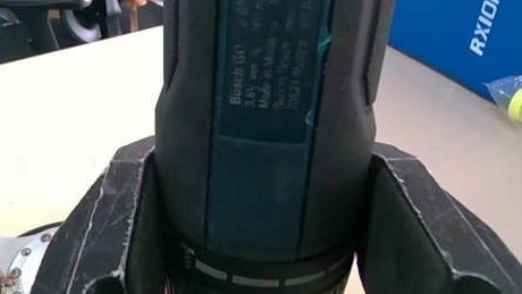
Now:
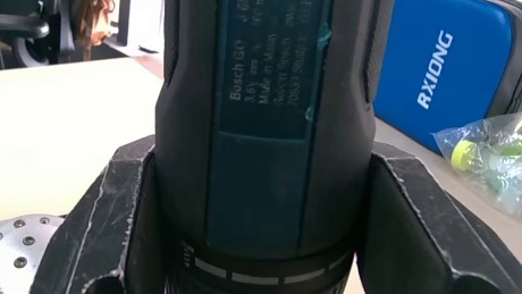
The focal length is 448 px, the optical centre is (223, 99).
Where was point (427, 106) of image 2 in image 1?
[481, 52]
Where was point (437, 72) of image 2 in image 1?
[491, 14]
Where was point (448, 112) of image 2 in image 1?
[506, 58]
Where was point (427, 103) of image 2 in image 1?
[481, 50]
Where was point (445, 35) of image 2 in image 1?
out of view
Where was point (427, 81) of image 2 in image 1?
[480, 25]
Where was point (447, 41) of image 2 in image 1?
out of view
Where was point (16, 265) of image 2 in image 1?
hidden
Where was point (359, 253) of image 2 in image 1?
on the gripper
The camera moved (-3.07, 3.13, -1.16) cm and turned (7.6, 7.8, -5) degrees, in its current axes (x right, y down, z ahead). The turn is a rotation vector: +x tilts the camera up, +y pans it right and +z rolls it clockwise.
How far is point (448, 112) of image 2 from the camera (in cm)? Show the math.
Match in image 1: (506, 58)
Lens distortion: small
With the camera's turn undone = (506, 58) rotated by (-7.6, -7.8, 5) degrees = (427, 139)
Shift in y = 139 - 112 = 27 px
Pixels from centre = 139 - 99 = 40 px
Depth = (focal length * move down - pixels from centre * move ahead) / shift = (448 * 3.13 - 40 * (-1.16)) / 27 = (1402.24 - (-46.4)) / 27 = 1448.64 / 27 = 53.7 cm
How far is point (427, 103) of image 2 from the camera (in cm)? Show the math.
Match in image 1: (481, 50)
Lens distortion: small
With the camera's turn undone = (481, 50) rotated by (-7.6, -7.8, 5) degrees = (405, 129)
Shift in y = 129 - 103 = 26 px
Pixels from centre = 129 - 99 = 30 px
Depth = (focal length * move down - pixels from centre * move ahead) / shift = (448 * 3.13 - 30 * (-1.16)) / 26 = (1402.24 - (-34.8)) / 26 = 1437.04 / 26 = 55.3 cm
